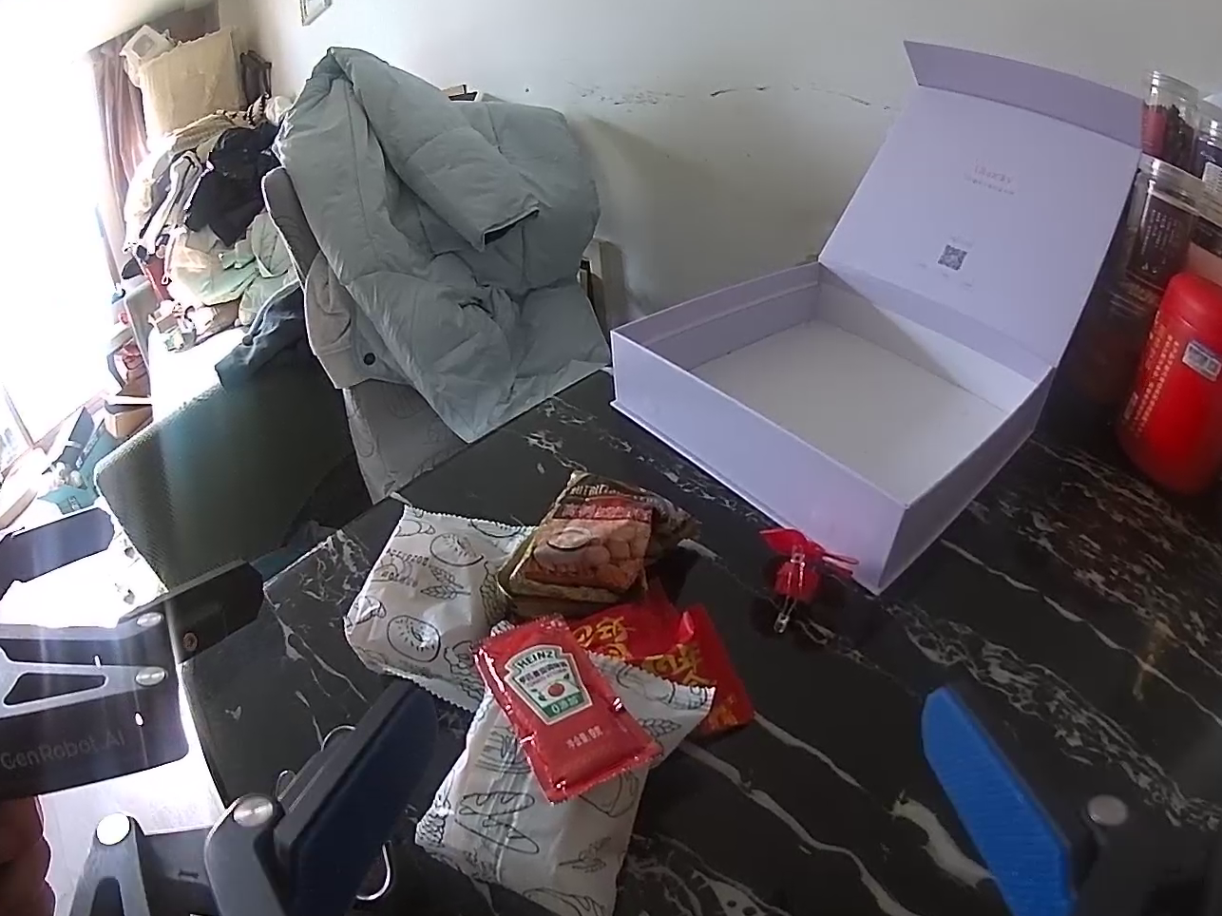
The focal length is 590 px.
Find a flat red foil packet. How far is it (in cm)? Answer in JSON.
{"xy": [684, 656], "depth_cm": 21.8}
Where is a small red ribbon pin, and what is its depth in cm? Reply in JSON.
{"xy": [799, 571], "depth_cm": 26.7}
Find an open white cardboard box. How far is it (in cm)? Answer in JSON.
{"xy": [779, 466], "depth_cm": 29.8}
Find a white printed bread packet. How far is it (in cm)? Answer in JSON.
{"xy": [427, 600], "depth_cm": 23.8}
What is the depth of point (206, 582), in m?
0.12
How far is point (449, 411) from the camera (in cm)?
73.2
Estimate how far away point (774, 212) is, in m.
0.70
